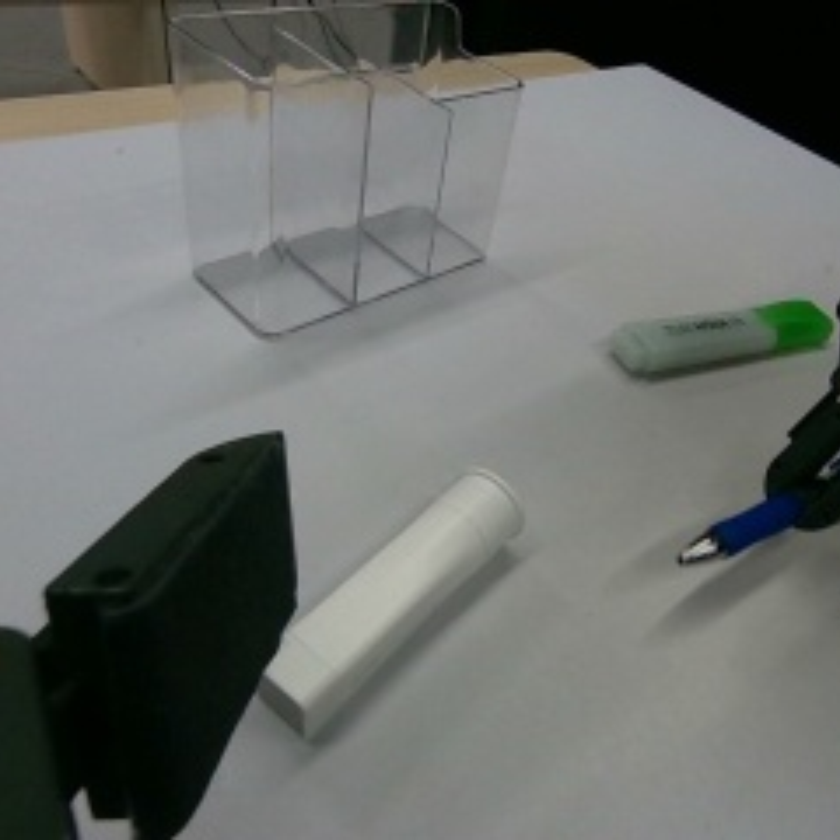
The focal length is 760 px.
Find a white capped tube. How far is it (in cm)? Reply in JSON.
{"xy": [397, 593], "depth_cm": 20.4}
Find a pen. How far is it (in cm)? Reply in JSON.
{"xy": [743, 526], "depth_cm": 24.0}
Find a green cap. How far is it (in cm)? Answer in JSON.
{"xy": [792, 327], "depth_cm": 36.1}
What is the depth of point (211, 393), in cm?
27.3
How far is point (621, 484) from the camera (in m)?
0.280
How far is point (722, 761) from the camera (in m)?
0.209
